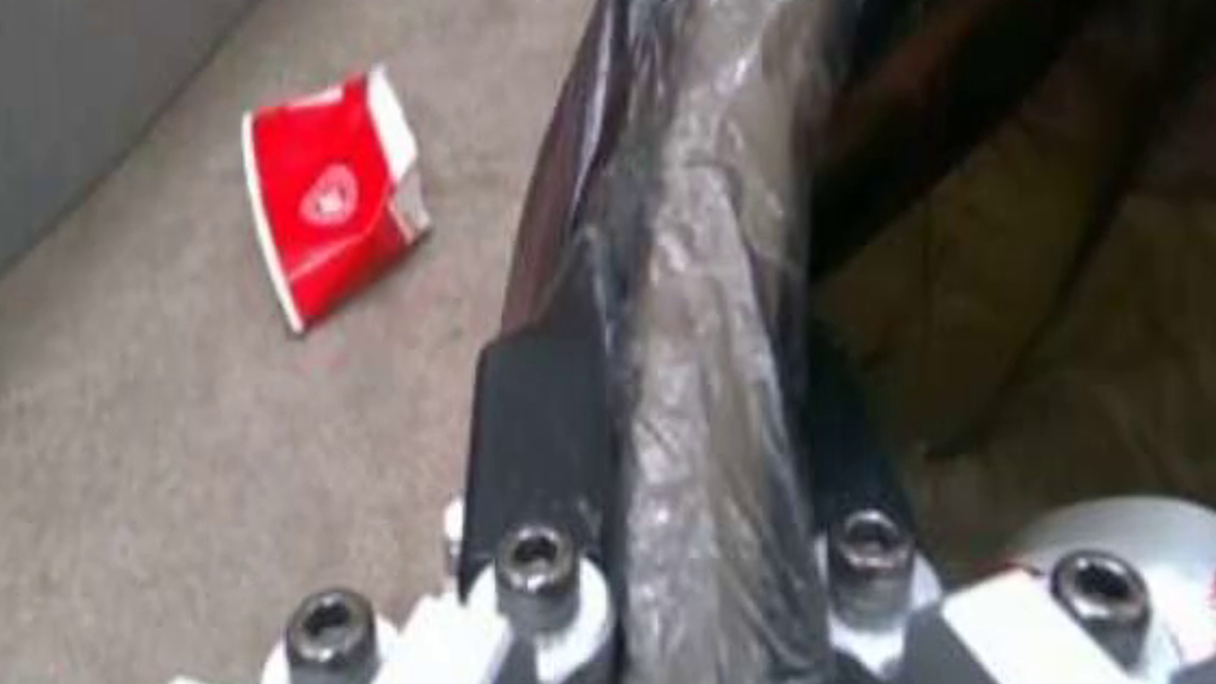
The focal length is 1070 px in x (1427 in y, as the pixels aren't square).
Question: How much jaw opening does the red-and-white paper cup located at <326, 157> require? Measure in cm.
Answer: I'd say 10.2 cm.

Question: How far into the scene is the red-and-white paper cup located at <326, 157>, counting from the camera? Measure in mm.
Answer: About 681 mm.

